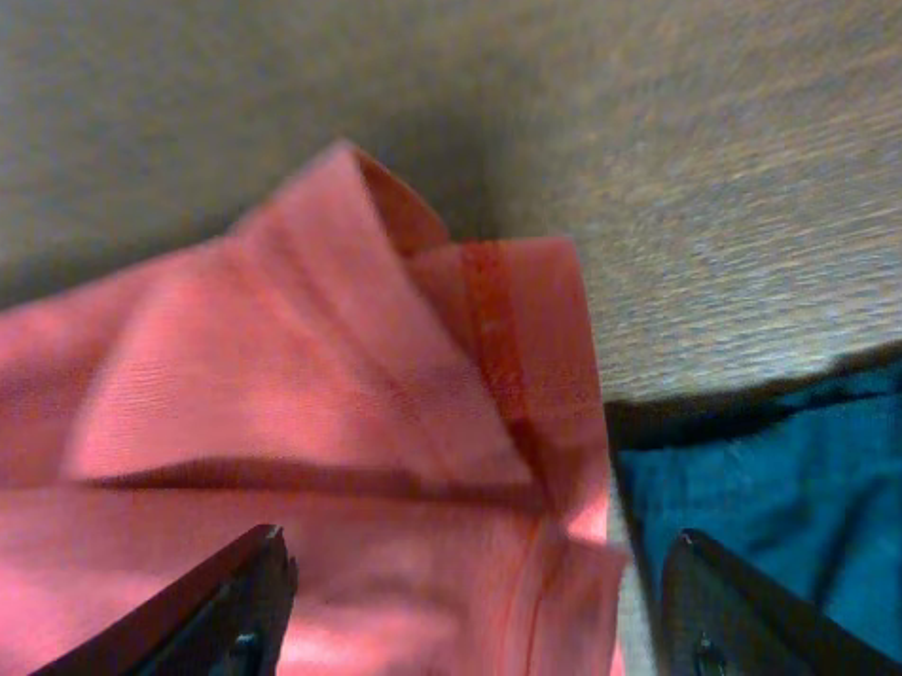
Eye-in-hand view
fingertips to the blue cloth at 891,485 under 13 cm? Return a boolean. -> True
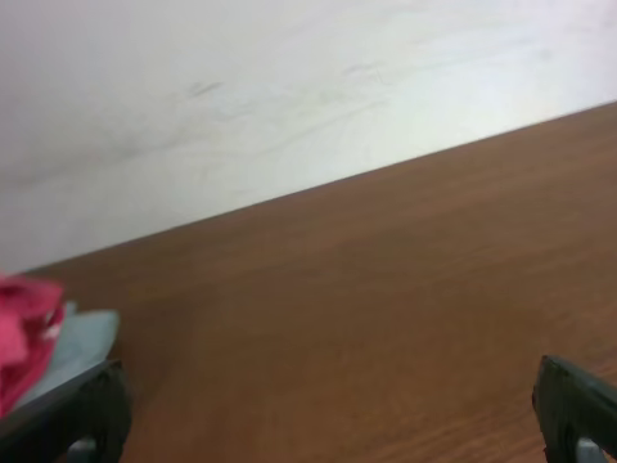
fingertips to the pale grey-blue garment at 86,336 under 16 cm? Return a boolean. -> False
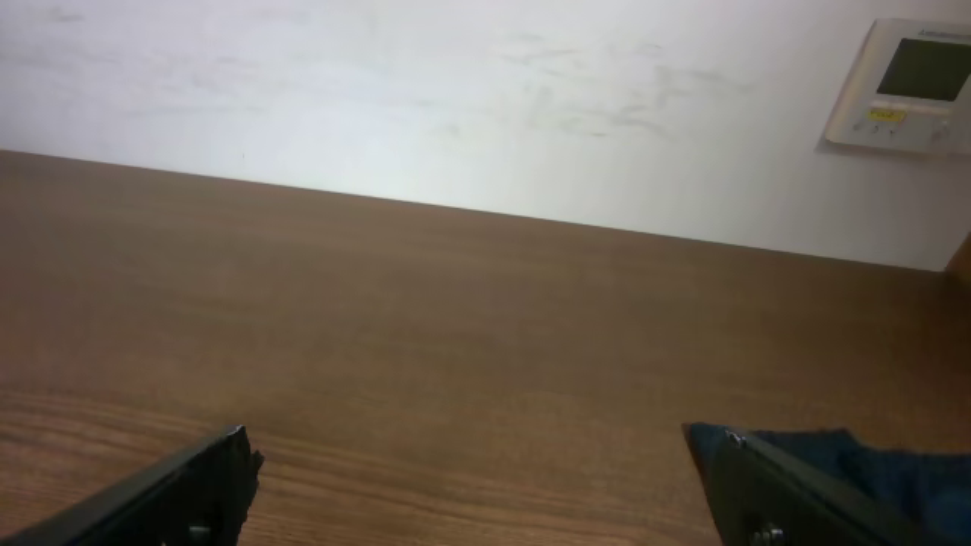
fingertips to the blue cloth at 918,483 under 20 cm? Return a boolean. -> False
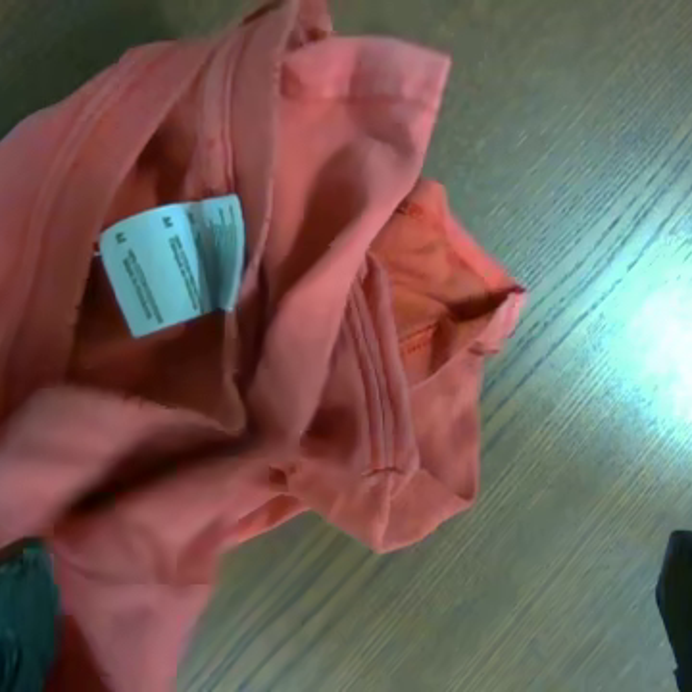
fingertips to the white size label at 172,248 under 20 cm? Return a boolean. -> True
